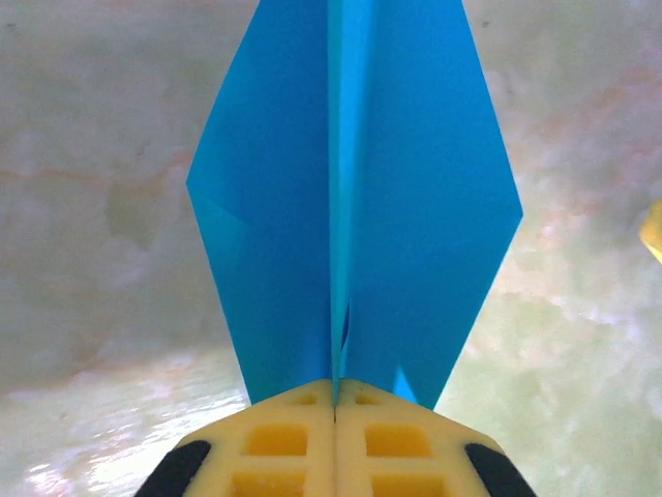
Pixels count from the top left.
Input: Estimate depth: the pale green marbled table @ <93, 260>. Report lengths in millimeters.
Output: 119mm.
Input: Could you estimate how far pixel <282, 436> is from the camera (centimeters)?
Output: Close to 7.1cm.
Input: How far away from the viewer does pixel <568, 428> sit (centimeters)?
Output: 19.2cm, roughly.
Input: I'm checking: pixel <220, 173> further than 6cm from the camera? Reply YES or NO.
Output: YES
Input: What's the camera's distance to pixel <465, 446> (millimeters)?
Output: I'd estimate 63mm.
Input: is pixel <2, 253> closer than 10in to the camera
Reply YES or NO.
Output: YES
